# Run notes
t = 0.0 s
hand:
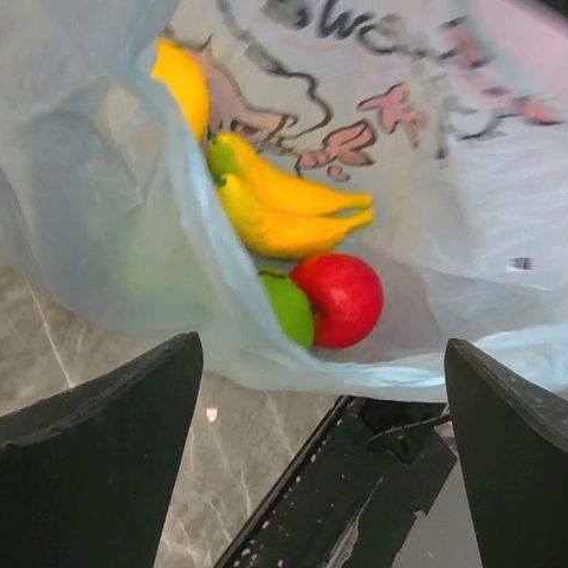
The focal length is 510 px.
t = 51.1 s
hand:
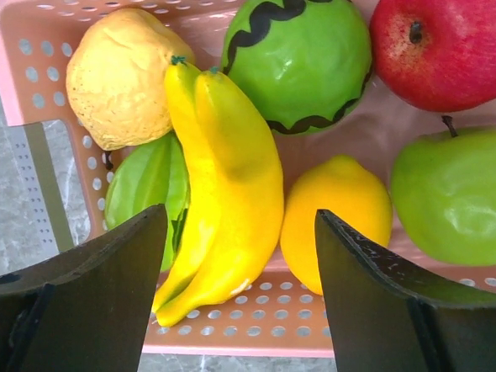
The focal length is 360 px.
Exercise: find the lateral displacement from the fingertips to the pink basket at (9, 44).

Left by 4.9 inches.

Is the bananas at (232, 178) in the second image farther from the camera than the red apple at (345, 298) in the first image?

Nope.

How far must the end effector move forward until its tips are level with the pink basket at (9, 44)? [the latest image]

Approx. 3.5 inches.

